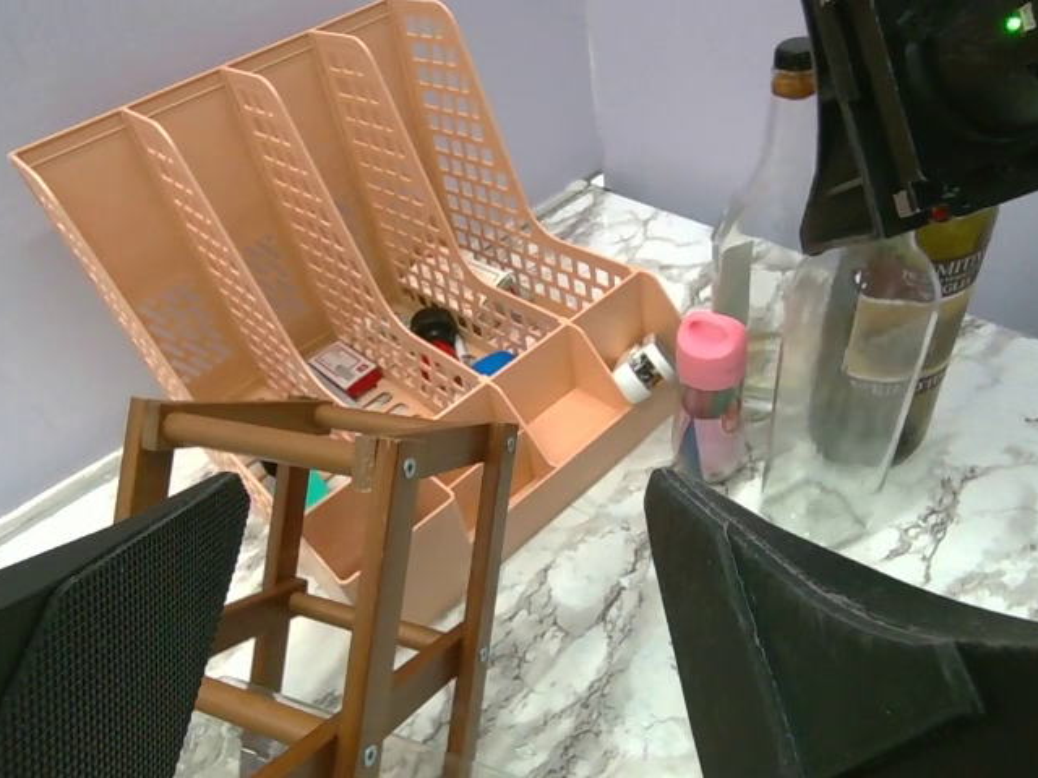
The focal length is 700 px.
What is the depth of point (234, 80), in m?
0.52
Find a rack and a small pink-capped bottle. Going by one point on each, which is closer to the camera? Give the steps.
Rack: at (283, 203), depth: about 58.7 cm
Small pink-capped bottle: at (712, 336), depth: about 41.7 cm
Comparison: 41.7 < 58.7
Answer: small pink-capped bottle
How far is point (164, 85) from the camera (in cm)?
54.2
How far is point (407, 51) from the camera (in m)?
0.60
